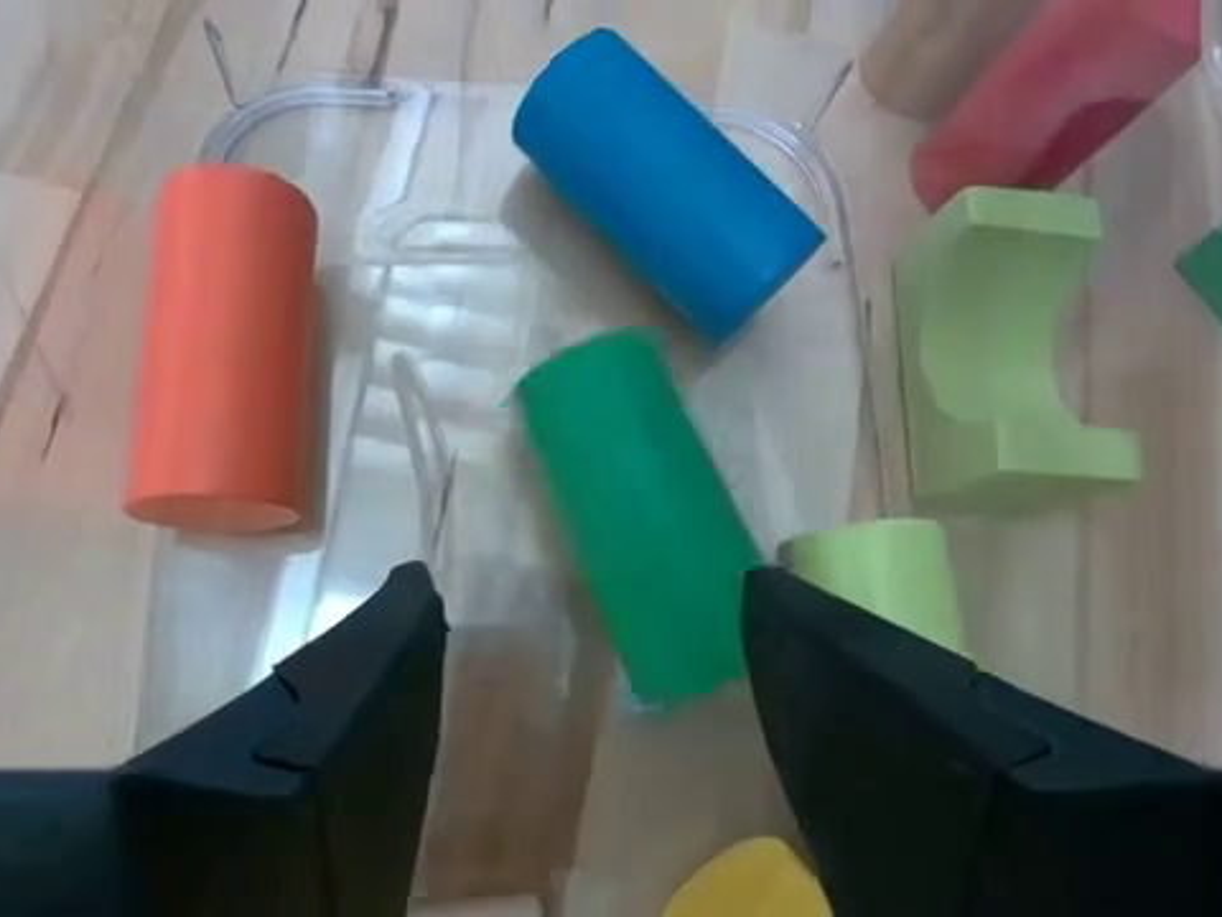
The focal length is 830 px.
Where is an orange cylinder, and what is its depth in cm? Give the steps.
Position in the image: (220, 345)
Opposite edges: (141, 347), (319, 353)
Span in pixels = √((319 − 141)² + (353 − 347)²) = 178 px
Physical span ≈ 3.0 cm
Distance from the camera = focal length × physical span / span in pixels = 830 × 3.0 / 178 = 14.0 cm
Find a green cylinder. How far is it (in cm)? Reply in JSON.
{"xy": [642, 510], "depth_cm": 14.2}
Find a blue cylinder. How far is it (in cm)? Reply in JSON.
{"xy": [665, 187], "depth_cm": 15.6}
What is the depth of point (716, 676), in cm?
13.5
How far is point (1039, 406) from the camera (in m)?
0.170
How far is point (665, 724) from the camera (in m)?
0.161
